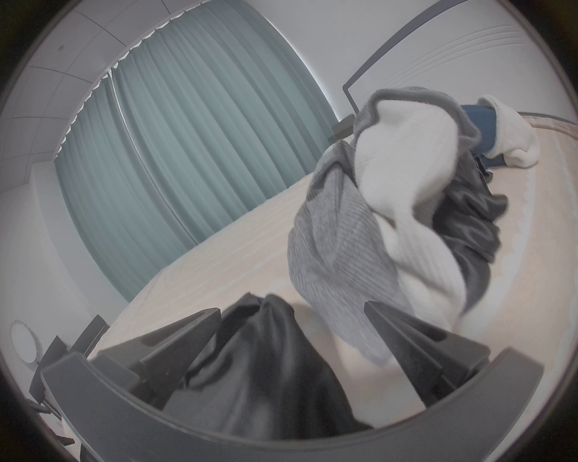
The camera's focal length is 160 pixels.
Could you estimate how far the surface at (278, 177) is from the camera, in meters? Estimated at 1.296m.
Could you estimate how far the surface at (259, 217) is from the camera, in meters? Estimated at 0.637m.
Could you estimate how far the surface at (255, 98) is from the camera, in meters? Estimated at 1.051m.
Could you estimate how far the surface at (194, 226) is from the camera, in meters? Estimated at 1.291m.
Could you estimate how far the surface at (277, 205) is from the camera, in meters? Estimated at 0.658m.
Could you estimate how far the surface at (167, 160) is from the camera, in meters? Estimated at 1.078m.
